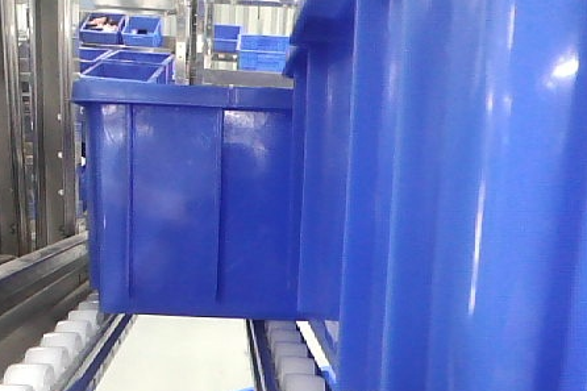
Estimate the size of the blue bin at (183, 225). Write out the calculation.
Physical span: about 17.7 cm
Edge pixels: (181, 314), (188, 88)
Apparent span = sqrt((188 - 181)^2 + (314 - 88)^2) = 226 px
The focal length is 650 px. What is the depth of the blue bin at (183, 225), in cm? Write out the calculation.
Depth = focal length * physical span / apparent span = 650 * 17.7 / 226 = 50.9 cm
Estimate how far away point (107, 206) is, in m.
0.508
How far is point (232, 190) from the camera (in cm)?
50.7
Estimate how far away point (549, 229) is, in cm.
15.9
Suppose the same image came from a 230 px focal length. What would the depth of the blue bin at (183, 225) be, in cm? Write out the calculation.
Depth = focal length * physical span / apparent span = 230 * 17.7 / 226 = 18.0 cm
